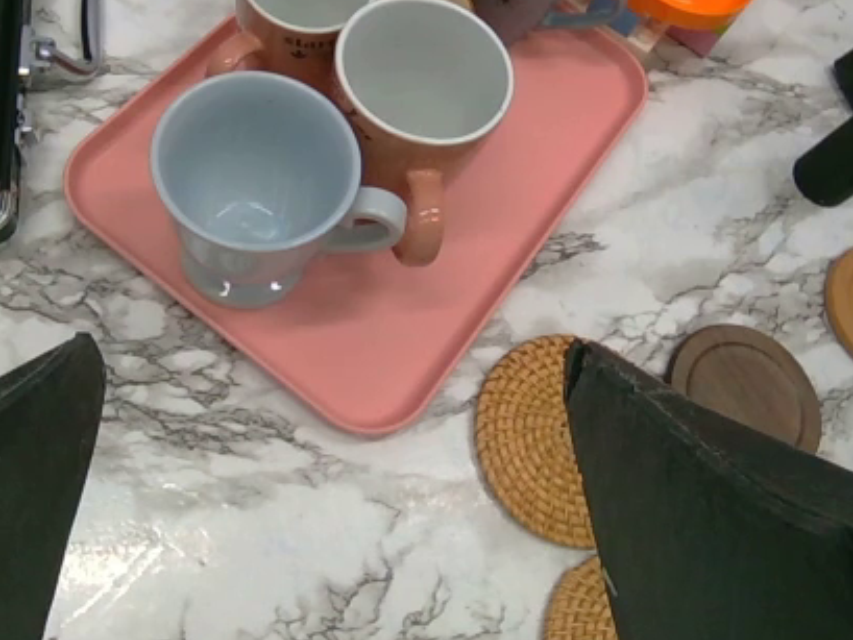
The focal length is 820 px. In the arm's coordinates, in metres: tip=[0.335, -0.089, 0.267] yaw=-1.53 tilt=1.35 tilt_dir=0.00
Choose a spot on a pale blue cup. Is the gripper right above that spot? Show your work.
Pale blue cup: pixel (253, 184)
Spot straight below the gripper: (248, 548)
Error right in the picture ~ -0.010 m
Error up in the picture ~ 0.163 m
Picture right, in the arm's axes = (cos(yaw), sin(yaw)) = (cos(-1.53), sin(-1.53)) = (0.041, -0.999)
Picture up, in the arm's axes = (-sin(yaw), cos(yaw)) = (0.999, 0.041)
Move = error right * picture right + error up * picture up = -0.010 * (0.041, -0.999) + 0.163 * (0.999, 0.041) = (0.162, 0.017) m
Goal = tip + move = (0.335, -0.089) + (0.162, 0.017) = (0.497, -0.072) m
Length of the move = sqrt(0.162**2 + 0.017**2) = 0.163 m
Lined up (within 0.02 m)? 0.163 >= 0.02, so no
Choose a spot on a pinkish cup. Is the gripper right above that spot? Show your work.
Pinkish cup: pixel (424, 84)
Spot straight below the gripper: (248, 548)
Error right in the picture ~ 0.067 m
Error up in the picture ~ 0.204 m
Picture right, in the arm's axes = (cos(yaw), sin(yaw)) = (cos(-1.53), sin(-1.53)) = (0.041, -0.999)
Picture up, in the arm's axes = (-sin(yaw), cos(yaw)) = (0.999, 0.041)
Move = error right * picture right + error up * picture up = 0.067 * (0.041, -0.999) + 0.204 * (0.999, 0.041) = (0.207, -0.059) m
Goal = tip + move = (0.335, -0.089) + (0.207, -0.059) = (0.542, -0.148) m
Length of the move = sqrt(0.207**2 + (-0.059)**2) = 0.215 m
Lined up (within 0.02 m)? 0.215 >= 0.02, so no
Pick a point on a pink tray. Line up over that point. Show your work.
Pink tray: pixel (497, 261)
Spot straight below the gripper: (248, 548)
Error right in the picture ~ 0.125 m
Error up in the picture ~ 0.151 m
Picture right, in the arm's axes = (cos(yaw), sin(yaw)) = (cos(-1.53), sin(-1.53)) = (0.041, -0.999)
Picture up, in the arm's axes = (-sin(yaw), cos(yaw)) = (0.999, 0.041)
Move = error right * picture right + error up * picture up = 0.125 * (0.041, -0.999) + 0.151 * (0.999, 0.041) = (0.156, -0.119) m
Goal = tip + move = (0.335, -0.089) + (0.156, -0.119) = (0.491, -0.208) m
Length of the move = sqrt(0.156**2 + (-0.119)**2) = 0.196 m
Lined up already (within 0.02 m)? 0.196 >= 0.02, so no
